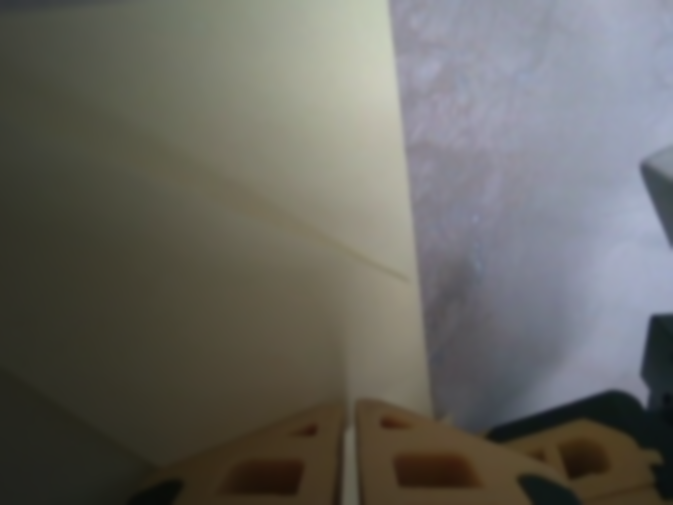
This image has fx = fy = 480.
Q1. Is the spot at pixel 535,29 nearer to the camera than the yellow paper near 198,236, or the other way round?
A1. The closer one is the yellow paper near 198,236.

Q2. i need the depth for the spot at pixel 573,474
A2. Roughly 11.7 centimeters from the viewpoint.

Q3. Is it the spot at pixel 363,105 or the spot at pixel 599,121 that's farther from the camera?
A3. The spot at pixel 599,121 is deeper.

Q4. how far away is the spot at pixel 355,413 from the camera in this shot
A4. Maybe 9.7 centimeters.

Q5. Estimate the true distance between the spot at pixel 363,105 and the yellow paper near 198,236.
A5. That's roughly 3.7 centimeters.

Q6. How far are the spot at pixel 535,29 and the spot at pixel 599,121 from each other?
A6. My estimate is 5.5 centimeters.

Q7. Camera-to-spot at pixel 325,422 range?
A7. Depth: 8.0 centimeters.

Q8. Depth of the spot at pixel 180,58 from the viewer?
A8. It's about 6.1 centimeters away.

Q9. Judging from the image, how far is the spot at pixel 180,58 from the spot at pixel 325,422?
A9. Close to 5.9 centimeters.

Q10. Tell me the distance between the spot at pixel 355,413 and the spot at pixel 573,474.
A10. It comes to 6.2 centimeters.

